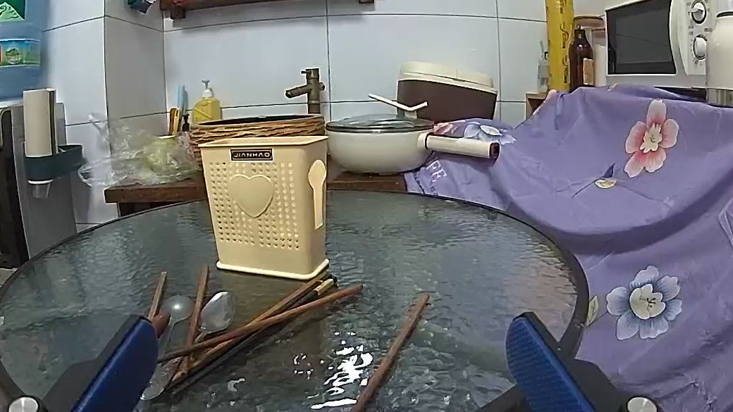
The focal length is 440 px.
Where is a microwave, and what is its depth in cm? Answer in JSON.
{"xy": [660, 29], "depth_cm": 73.6}
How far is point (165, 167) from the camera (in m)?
1.130
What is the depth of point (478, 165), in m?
0.956
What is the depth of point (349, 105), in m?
1.456
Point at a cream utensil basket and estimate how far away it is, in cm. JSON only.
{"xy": [264, 182], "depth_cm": 47.6}
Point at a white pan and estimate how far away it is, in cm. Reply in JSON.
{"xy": [373, 144], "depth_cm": 102.6}
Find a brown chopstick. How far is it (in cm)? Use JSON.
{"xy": [378, 376], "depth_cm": 29.9}
